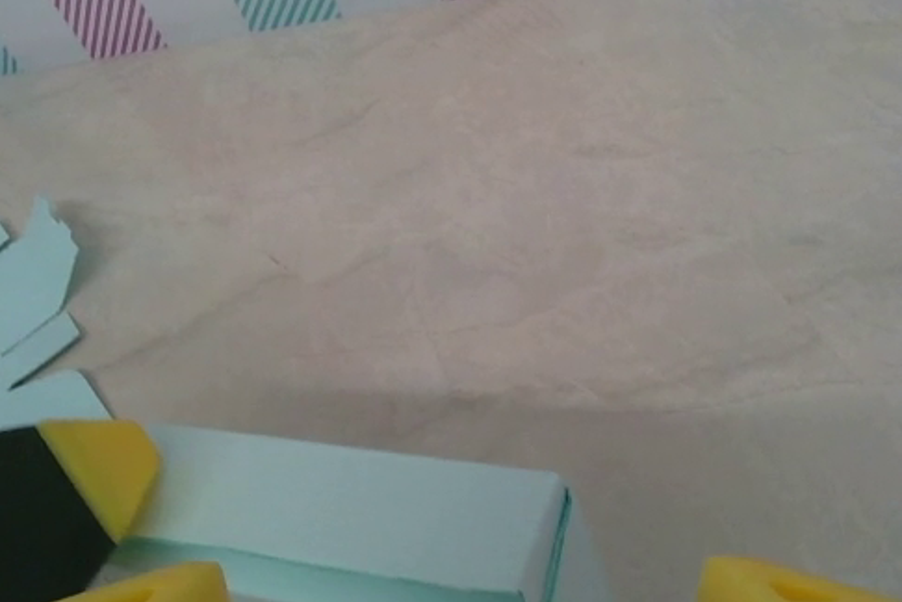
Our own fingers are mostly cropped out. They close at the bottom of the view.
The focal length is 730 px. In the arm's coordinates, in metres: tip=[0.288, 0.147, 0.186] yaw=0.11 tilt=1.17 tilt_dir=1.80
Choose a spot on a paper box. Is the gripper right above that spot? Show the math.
Paper box: at (425, 578)
Where the gripper would land: below the picture
Gap right in the picture ≈ -0.025 m
Gap up in the picture ≈ 0.029 m
Picture right, in the arm's axes = (cos(yaw), sin(yaw)) = (cos(0.11), sin(0.11)) = (0.994, 0.110)
Picture up, in the arm's axes = (-sin(yaw), cos(yaw)) = (-0.110, 0.994)
Move = gap right × picture right + gap up × picture up = -0.025 × (0.994, 0.110) + 0.029 × (-0.110, 0.994) = (-0.028, 0.026) m
Goal = tip + move = (0.288, 0.147) + (-0.028, 0.026) = (0.260, 0.173) m
Length of the move = √((-0.028)² + 0.026²) = 0.038 m
Lined up (within 0.02 m)? 0.038 ≥ 0.02, so no
